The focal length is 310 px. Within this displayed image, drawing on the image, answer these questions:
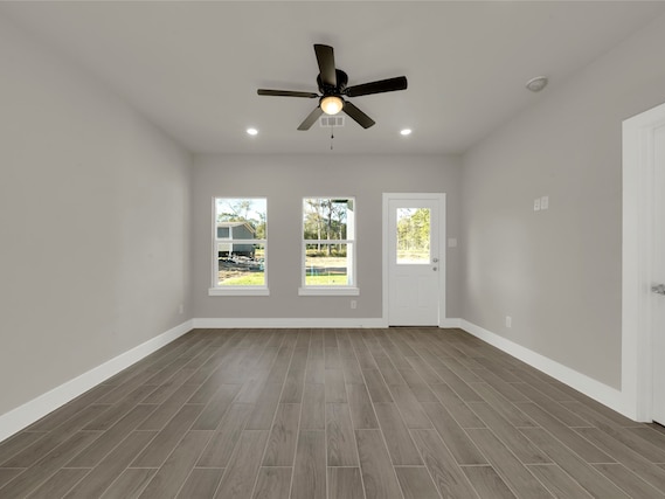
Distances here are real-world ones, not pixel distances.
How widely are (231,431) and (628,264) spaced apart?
3.16 m

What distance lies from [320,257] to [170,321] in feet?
8.02

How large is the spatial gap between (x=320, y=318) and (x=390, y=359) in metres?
1.70

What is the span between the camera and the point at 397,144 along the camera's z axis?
4594 mm

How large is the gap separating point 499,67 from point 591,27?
0.62 meters

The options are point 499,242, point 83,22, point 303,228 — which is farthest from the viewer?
point 303,228

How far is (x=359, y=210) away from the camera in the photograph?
510 centimetres

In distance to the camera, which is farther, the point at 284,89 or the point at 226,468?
the point at 284,89

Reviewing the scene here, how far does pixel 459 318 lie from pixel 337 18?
180 inches

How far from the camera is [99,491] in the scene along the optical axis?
5.04ft

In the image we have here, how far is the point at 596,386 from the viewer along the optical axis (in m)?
2.61

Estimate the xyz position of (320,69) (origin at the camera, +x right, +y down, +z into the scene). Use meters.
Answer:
(-0.09, -1.32, 2.24)

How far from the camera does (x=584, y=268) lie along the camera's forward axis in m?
2.76

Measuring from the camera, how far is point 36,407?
2.19 metres

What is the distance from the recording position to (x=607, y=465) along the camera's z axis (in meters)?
1.80

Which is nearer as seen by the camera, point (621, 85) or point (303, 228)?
point (621, 85)

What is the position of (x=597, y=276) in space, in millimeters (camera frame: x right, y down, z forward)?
(2235, 226, 2640)

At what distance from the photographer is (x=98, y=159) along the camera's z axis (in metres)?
2.86

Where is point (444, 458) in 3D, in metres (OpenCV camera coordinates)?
(0.66, 1.24, 1.83)

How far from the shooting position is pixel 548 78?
2.92m

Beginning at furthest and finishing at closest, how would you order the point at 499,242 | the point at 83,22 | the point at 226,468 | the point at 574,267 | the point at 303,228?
the point at 303,228 → the point at 499,242 → the point at 574,267 → the point at 83,22 → the point at 226,468

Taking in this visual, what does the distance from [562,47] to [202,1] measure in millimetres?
2729
